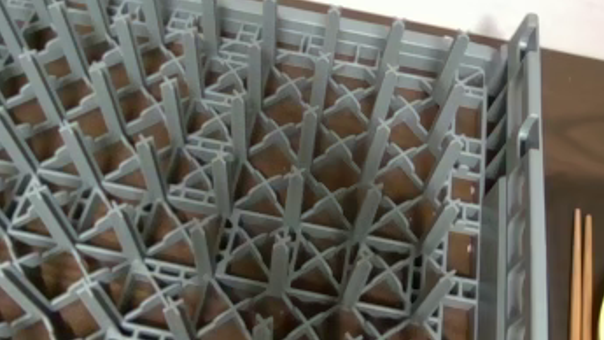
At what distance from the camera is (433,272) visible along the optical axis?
429mm

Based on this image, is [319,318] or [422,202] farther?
[422,202]

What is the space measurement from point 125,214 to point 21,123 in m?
0.162

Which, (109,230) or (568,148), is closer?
(109,230)

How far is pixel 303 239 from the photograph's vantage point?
1.445 feet

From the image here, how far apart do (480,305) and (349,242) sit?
10.7cm

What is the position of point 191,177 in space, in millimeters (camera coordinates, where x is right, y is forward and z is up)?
(-89, 463, -7)

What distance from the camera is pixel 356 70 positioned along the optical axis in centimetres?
53.6

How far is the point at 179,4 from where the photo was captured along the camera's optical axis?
21.78 inches

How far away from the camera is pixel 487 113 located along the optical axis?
20.20 inches

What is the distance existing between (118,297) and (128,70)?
0.684ft

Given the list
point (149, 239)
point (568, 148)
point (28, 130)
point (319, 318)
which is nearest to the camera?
point (319, 318)

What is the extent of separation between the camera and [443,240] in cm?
43.8

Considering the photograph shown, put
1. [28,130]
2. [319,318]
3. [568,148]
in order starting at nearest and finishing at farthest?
1. [319,318]
2. [28,130]
3. [568,148]

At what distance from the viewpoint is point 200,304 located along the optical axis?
0.408 metres

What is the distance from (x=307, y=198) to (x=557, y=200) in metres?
0.219

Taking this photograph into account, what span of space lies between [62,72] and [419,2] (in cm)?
35.0

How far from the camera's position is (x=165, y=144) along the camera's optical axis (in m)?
0.481

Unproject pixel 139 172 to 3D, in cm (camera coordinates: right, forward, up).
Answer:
(-13.2, 46.1, -0.2)

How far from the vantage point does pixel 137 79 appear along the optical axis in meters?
0.510

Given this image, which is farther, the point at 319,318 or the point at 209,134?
the point at 209,134

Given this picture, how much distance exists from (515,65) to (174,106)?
282 millimetres

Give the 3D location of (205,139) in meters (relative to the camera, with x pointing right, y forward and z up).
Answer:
(-0.081, 0.485, 0.026)
